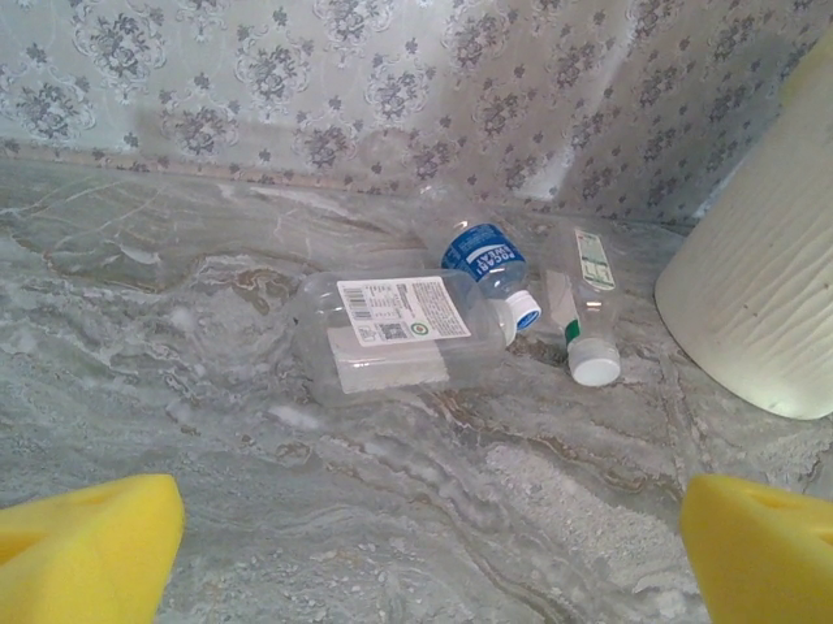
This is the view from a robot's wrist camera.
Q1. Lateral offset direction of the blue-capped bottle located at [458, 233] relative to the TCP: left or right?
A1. From what I can see, right.

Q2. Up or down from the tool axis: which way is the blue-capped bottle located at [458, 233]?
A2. The gripper should go down.

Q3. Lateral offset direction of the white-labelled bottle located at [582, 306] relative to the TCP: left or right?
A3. From what I can see, right.

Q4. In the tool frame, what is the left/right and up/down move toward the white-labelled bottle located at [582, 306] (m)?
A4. It's 0.134m to the right and 0.115m down.

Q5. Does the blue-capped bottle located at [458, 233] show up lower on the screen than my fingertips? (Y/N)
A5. N.

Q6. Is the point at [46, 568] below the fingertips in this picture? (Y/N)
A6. Y.

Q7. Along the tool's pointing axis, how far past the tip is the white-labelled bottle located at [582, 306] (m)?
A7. Still 0.338m.

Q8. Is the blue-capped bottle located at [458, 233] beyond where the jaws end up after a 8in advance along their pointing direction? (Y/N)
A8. Y

